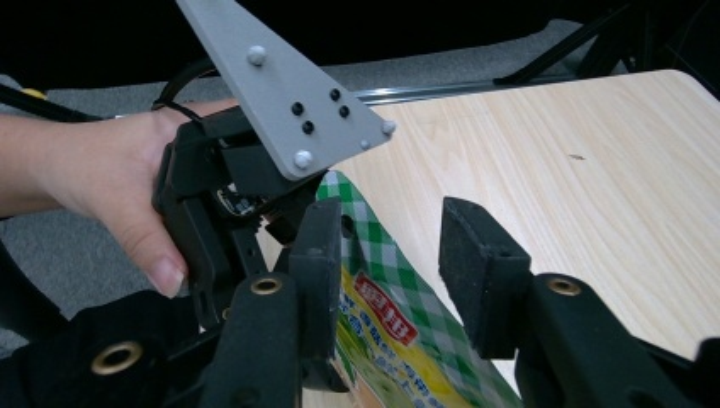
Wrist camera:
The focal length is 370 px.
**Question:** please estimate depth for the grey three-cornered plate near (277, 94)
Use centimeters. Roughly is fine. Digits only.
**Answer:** 12

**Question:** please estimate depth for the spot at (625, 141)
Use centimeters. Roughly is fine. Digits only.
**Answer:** 40

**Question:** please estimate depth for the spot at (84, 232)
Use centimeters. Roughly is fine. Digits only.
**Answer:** 101

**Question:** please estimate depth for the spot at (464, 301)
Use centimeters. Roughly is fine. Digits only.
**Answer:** 9

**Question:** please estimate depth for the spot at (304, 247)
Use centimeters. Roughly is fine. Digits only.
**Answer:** 8

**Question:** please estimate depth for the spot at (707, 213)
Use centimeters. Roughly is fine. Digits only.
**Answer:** 35

